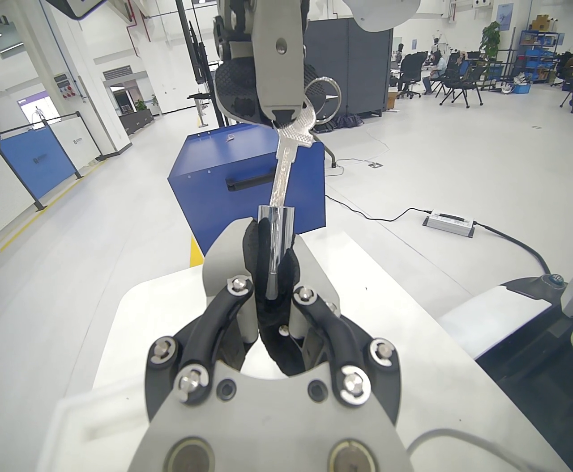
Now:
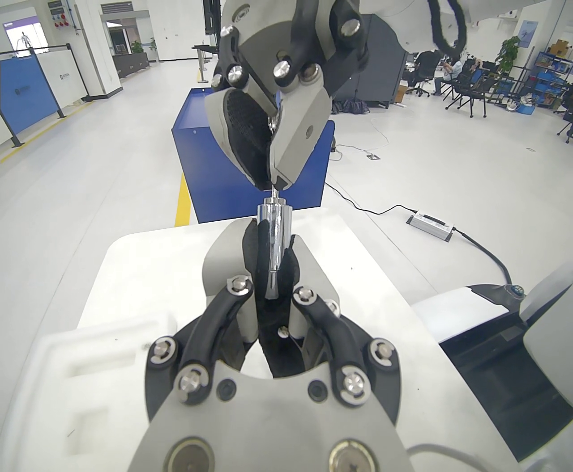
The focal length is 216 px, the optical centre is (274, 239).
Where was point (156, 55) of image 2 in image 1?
[159, 109]
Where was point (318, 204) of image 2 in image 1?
[324, 225]
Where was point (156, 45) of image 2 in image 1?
[157, 101]
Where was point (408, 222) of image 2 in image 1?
[424, 224]
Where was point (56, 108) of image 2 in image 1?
[73, 170]
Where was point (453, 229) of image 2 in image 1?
[474, 224]
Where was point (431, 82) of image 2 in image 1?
[420, 83]
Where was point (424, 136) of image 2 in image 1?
[424, 136]
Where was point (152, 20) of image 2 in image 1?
[151, 79]
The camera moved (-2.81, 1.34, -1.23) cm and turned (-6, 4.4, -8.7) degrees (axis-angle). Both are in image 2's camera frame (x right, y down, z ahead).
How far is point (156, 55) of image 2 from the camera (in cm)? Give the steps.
Same point in image 1: (159, 109)
Lens distortion: too large to triangulate
Estimated depth ≈ 567.1 cm
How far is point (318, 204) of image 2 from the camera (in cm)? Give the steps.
Same point in image 1: (324, 225)
Lens distortion: small
Without the rotation = (324, 225) rotated by (6, -4.4, 8.7) degrees = (311, 209)
Disparity in x = 311 - 318 = -7 px, too small to triangulate
Estimated depth ≈ 71.3 cm
